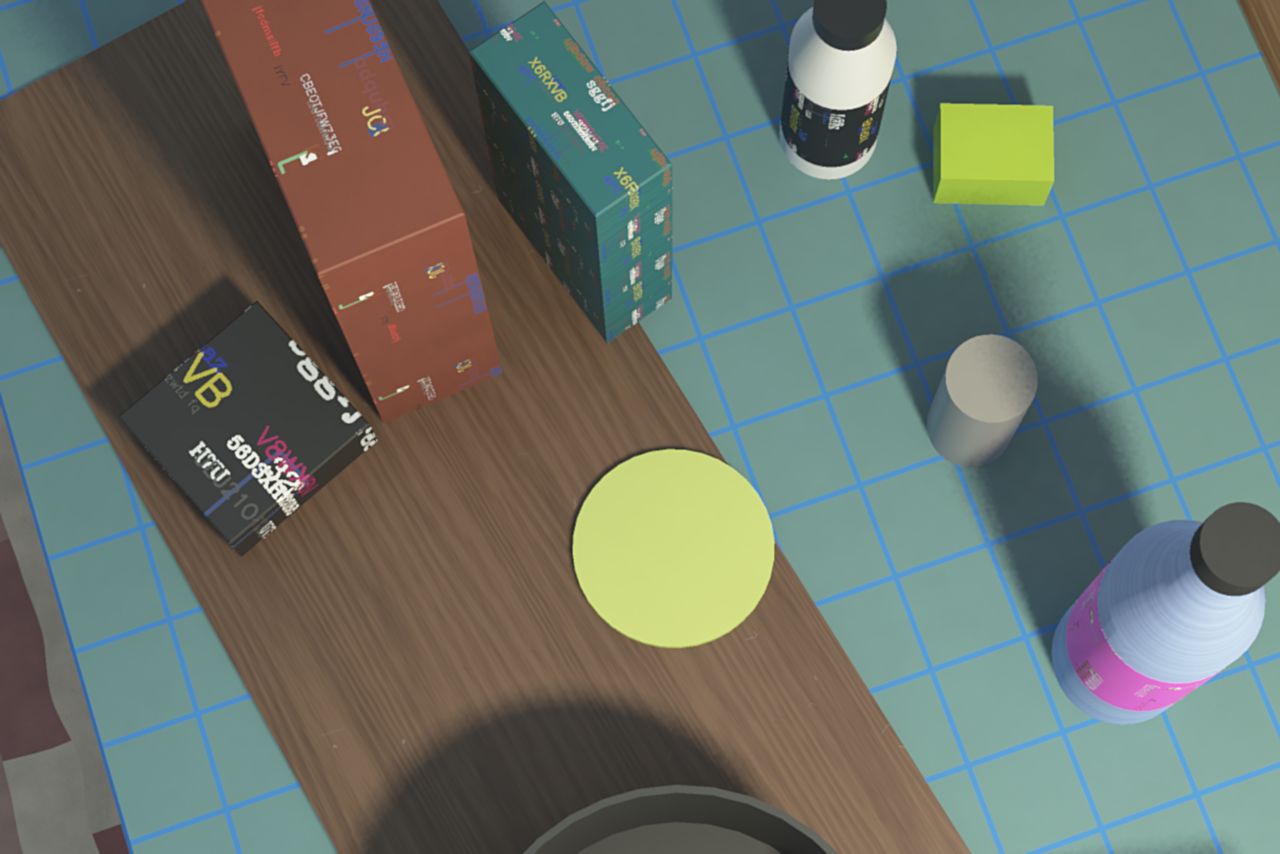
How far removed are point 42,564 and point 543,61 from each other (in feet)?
3.052

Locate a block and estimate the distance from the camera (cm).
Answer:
[993,154], 106.4 cm

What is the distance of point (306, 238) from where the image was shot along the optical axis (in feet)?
2.845

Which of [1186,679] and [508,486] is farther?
[508,486]

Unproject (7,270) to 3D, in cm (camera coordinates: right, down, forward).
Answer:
(-29.2, -7.2, 108.8)

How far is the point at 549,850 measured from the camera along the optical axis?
0.947 meters

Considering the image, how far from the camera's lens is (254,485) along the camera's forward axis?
1027 millimetres

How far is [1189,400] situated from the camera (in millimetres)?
1065

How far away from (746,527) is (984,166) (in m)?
0.195

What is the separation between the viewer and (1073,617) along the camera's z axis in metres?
0.983

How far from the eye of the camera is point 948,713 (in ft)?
3.378

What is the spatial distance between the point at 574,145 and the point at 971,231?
246mm

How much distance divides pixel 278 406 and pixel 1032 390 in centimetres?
32.7

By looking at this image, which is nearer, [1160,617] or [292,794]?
[1160,617]

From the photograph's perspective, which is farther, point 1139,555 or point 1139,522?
point 1139,522

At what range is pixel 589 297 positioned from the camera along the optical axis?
40.83 inches

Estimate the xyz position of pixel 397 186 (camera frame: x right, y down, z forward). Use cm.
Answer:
(-9.0, -8.9, 87.2)

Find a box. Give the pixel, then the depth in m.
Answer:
(249, 428), 1.034 m

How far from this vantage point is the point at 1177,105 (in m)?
1.103
